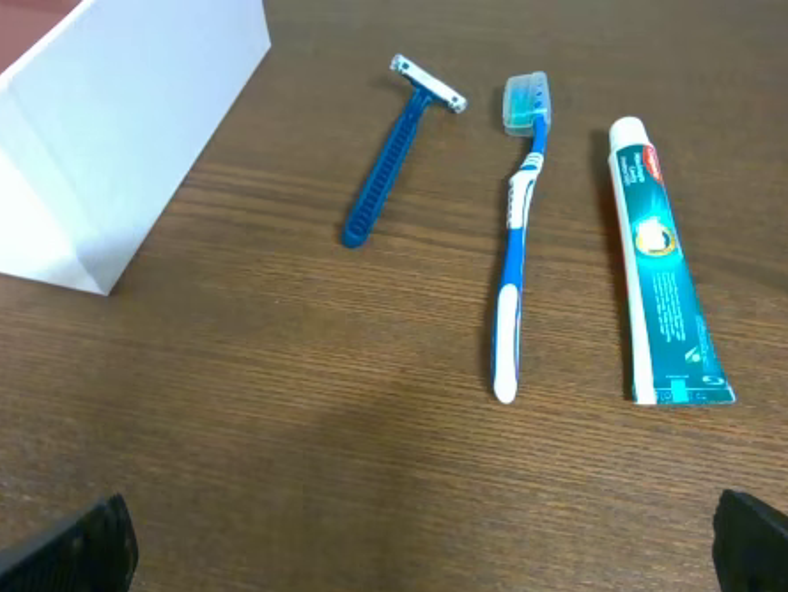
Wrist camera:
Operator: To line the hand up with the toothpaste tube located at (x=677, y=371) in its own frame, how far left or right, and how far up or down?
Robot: right by 9.7 centimeters, then down by 3.5 centimeters
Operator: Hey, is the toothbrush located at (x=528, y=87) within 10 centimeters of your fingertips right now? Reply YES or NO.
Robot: NO
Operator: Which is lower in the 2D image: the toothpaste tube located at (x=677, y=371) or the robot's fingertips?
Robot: the robot's fingertips
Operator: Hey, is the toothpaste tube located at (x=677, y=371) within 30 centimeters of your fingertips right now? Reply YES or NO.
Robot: YES
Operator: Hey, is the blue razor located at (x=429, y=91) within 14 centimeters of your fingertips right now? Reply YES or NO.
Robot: NO
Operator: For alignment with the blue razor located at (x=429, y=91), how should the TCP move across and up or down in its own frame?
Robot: right by 0.8 centimeters, then up by 5.4 centimeters
